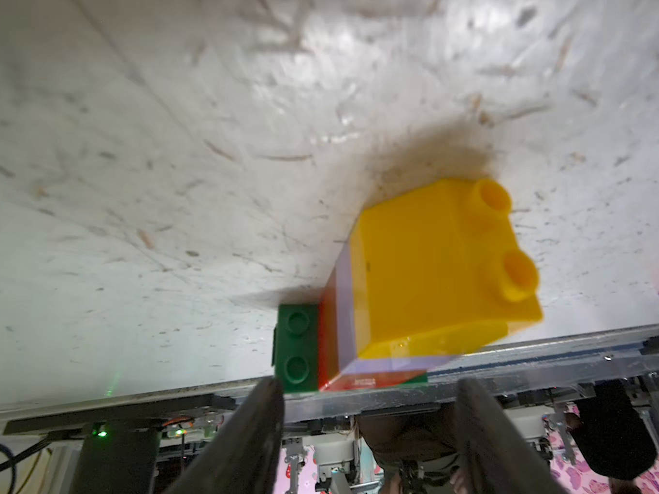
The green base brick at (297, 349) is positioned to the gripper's left.
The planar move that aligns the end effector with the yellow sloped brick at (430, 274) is 1 cm right and 5 cm up.
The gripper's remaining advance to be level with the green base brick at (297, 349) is 3 cm.
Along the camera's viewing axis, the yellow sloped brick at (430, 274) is 7 cm out.
